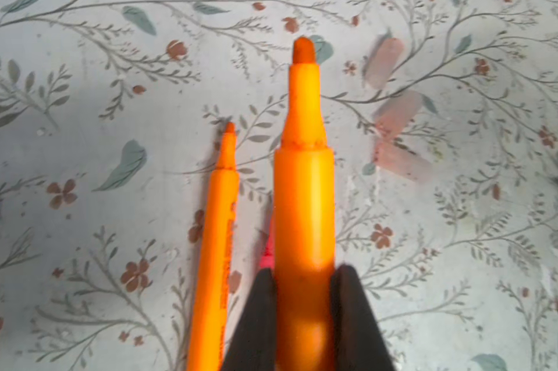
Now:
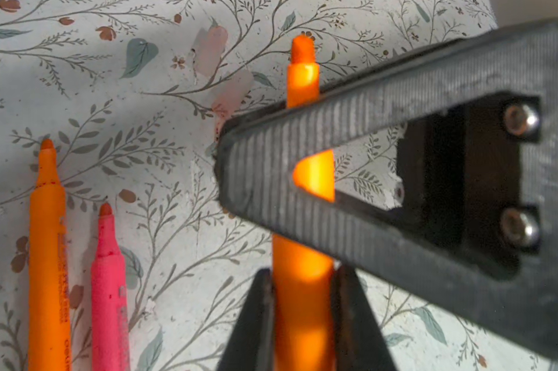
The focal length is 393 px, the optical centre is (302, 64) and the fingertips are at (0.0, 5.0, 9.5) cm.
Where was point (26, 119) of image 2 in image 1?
[216, 97]
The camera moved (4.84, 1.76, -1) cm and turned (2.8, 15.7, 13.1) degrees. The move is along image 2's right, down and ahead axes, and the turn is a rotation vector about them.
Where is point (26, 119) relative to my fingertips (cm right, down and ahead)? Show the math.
Same point in image 1: (216, 97)
Lens distortion: small
Without the rotation = (216, 97) rotated by (-2.8, -15.7, -13.1) degrees = (106, 155)
Disparity in x = 106 - 26 = 80 px
Pixels from centre = 106 - 302 = -196 px
Depth = (focal length * move right - pixels from centre * move ahead) / disparity = (393 * 4.84 - (-196) * (-1)) / 80 = (1902.12 - 196) / 80 = 1706.12 / 80 = 21.3 cm
Right of the camera ≈ -15.0 cm
Down from the camera ≈ 2.8 cm
Offset = (right, down, depth) - fingertips = (-15.0, 2.8, 21.3) - (0.0, 5.0, 9.5) = (-15.0, -2.2, 11.8) cm
Between the fingers? no
